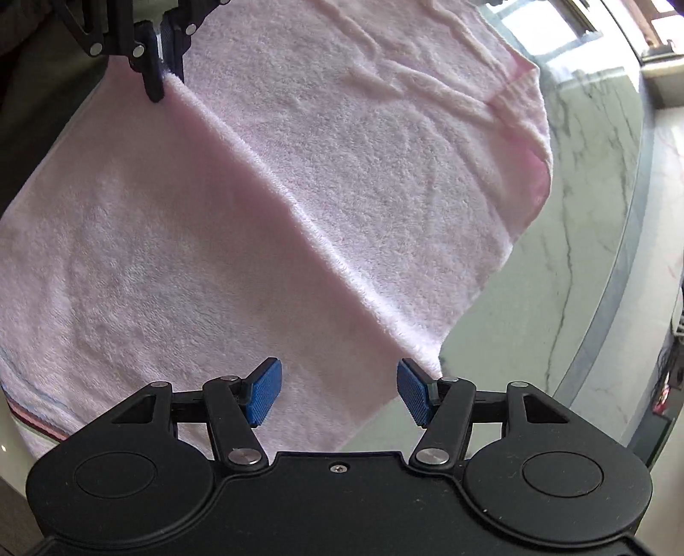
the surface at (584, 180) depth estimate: 10.8 inches
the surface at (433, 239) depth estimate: 8.7 inches
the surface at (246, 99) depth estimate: 6.8 inches
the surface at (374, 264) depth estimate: 8.4 inches
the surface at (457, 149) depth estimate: 8.5 inches
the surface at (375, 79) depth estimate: 7.6 inches
